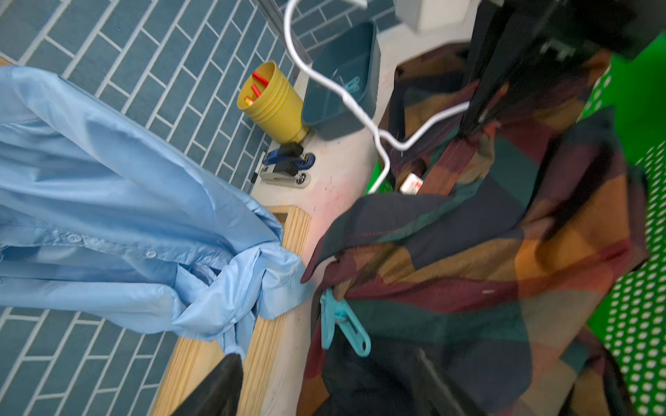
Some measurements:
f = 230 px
To reach the plaid shirt @ (468, 251), does the teal clothespin @ (342, 323) need to go left or right, judging by the image? Format: JSON
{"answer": "right"}
To put the plaid shirt @ (468, 251) at the teal clothespin @ (342, 323), which way in the frame must it move? Answer with up or down. Format: JSON
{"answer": "down"}
fingertips past the teal clothespin @ (342, 323) after moving the gripper 8 centimeters forward? Format: JSON
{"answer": true}
